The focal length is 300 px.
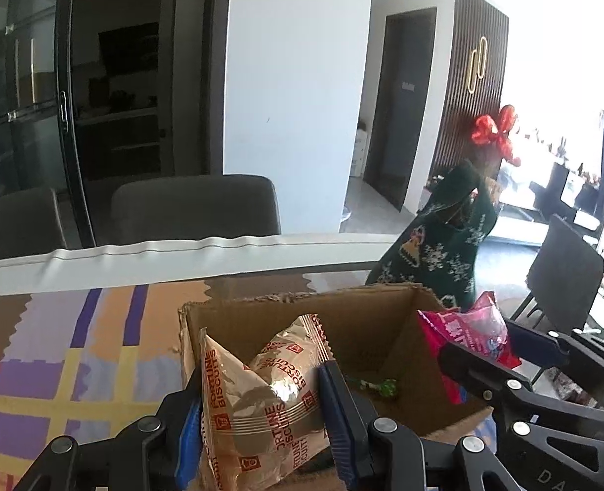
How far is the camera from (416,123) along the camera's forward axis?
9.079 feet

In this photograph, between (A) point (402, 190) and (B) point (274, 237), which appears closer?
(B) point (274, 237)

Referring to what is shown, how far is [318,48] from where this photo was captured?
1.11 meters

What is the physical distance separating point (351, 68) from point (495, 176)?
1.95 meters

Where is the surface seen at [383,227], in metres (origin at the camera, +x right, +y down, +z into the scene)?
(0.706, -0.170, 2.578)

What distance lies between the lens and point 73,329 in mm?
347

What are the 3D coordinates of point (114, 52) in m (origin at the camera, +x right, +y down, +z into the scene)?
(-1.884, -2.213, 2.339)

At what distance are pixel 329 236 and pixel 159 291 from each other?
38.4 cm

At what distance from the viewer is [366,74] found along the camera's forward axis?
325.3 centimetres

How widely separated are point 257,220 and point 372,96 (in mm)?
3241

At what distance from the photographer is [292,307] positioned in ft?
0.82

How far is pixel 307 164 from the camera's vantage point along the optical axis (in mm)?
1392

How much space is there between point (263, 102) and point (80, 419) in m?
1.25

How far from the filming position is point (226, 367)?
0.326 ft

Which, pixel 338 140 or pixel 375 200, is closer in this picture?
pixel 338 140

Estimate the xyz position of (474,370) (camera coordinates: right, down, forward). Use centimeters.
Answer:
(8.2, 5.4, 11.6)

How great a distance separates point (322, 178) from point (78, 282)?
1.19m

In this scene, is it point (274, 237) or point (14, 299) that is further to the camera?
point (274, 237)

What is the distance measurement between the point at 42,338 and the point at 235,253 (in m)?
0.38

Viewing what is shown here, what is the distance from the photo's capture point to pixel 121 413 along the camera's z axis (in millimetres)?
259

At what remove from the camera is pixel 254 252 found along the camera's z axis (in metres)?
0.59

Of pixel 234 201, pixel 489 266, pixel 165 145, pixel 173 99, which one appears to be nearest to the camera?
pixel 234 201

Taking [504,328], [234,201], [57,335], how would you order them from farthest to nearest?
[234,201] → [57,335] → [504,328]
